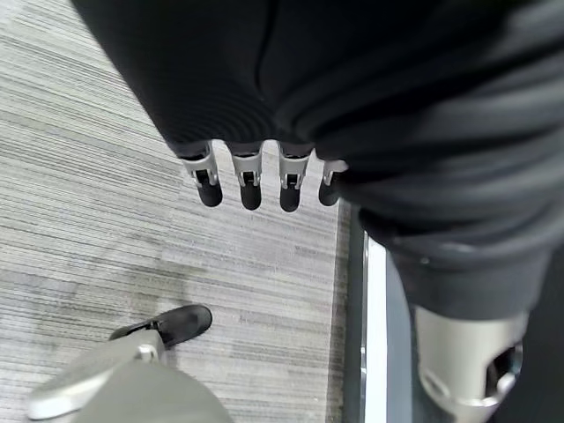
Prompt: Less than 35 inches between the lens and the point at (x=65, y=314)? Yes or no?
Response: yes

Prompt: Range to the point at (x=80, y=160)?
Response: Close to 21.7 inches.

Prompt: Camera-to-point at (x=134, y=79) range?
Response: Its depth is about 2.8 inches.

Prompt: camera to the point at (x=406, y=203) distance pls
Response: The depth is 2.5 inches.

